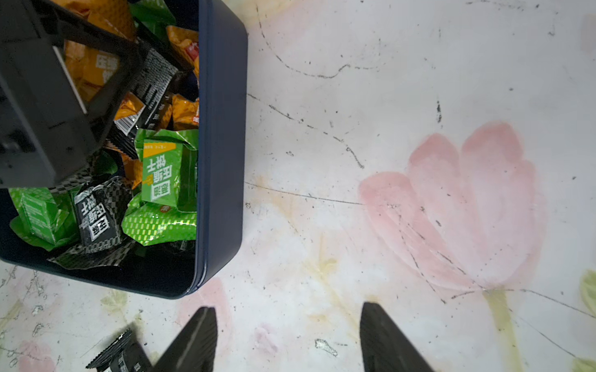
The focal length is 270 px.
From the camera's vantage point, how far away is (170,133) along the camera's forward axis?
0.600 ft

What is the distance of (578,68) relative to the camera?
0.533 ft

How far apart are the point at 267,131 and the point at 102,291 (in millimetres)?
216

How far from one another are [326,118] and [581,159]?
152 mm

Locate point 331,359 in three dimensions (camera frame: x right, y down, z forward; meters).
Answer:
(0.024, 0.121, 0.217)

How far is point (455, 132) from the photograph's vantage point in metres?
0.180

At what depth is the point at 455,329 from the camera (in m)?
0.195

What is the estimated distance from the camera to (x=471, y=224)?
185 mm

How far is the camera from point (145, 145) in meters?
0.185

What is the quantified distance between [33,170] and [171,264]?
0.125 meters

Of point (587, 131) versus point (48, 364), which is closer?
point (587, 131)

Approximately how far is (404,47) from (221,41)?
119mm

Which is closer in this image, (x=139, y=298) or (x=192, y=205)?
(x=192, y=205)

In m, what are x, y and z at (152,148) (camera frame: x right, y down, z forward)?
(-0.101, -0.024, 0.184)

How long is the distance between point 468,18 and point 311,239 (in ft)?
0.559

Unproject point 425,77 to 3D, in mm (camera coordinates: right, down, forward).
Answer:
(83, -67, 179)

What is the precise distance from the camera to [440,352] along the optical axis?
0.654 feet

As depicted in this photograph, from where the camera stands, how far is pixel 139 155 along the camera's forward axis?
0.189 m

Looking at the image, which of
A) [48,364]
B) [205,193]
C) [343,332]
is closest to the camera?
[205,193]

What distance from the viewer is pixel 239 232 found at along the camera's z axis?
21.3 centimetres

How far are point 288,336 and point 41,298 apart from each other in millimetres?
262

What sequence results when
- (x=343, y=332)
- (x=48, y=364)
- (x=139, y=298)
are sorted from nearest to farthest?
(x=343, y=332) < (x=139, y=298) < (x=48, y=364)

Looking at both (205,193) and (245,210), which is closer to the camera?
(205,193)
